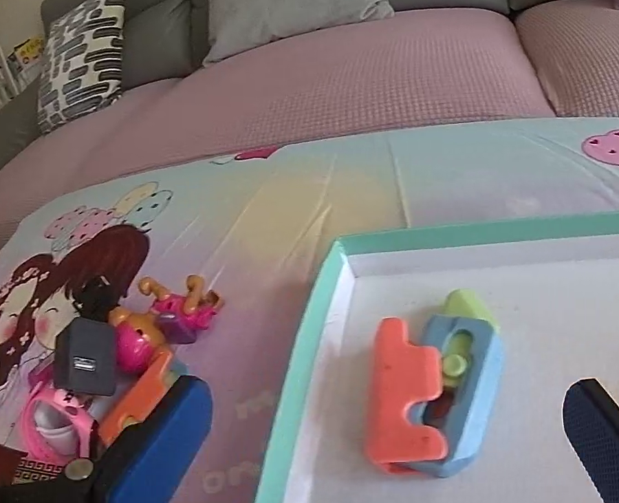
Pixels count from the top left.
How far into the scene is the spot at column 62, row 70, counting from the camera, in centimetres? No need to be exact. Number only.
98
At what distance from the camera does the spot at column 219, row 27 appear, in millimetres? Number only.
793
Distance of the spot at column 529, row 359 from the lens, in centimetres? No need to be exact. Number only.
17
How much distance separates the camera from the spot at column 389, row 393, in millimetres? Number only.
164
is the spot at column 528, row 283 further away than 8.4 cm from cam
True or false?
True
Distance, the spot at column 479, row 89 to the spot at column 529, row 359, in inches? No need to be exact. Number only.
13
